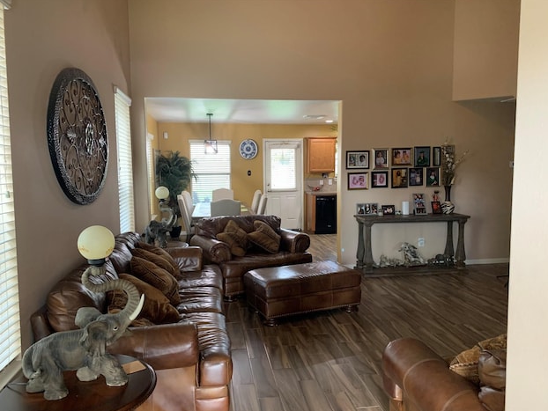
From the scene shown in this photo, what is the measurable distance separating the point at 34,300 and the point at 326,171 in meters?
7.89

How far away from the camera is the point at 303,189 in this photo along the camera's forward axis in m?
9.72

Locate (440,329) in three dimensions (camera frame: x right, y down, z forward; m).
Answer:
(1.54, 1.15, 3.88)

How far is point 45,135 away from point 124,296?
1046 millimetres

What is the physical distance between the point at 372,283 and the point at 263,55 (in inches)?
130

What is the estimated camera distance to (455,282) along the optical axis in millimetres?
5428

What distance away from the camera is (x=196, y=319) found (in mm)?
2903

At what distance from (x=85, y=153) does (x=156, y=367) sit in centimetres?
175

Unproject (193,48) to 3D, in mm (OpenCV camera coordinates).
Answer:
(-1031, -2006, 5383)

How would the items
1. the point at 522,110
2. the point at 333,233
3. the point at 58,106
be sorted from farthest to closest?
the point at 333,233
the point at 58,106
the point at 522,110

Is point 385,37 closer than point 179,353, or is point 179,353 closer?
point 179,353

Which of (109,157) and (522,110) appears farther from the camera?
(109,157)

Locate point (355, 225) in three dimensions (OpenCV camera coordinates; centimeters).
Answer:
(116, 29, 599)

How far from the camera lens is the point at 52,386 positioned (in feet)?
5.05

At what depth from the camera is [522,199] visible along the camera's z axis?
1.32 meters

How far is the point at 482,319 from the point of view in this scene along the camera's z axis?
4143 millimetres

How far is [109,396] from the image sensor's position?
154 cm

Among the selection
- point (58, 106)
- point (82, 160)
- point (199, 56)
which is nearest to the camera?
point (58, 106)

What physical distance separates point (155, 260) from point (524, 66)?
304cm

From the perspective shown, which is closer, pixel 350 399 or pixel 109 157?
pixel 350 399

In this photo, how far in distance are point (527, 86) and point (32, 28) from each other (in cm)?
241

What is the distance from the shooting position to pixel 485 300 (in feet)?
15.4

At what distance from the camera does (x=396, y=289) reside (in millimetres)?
5152
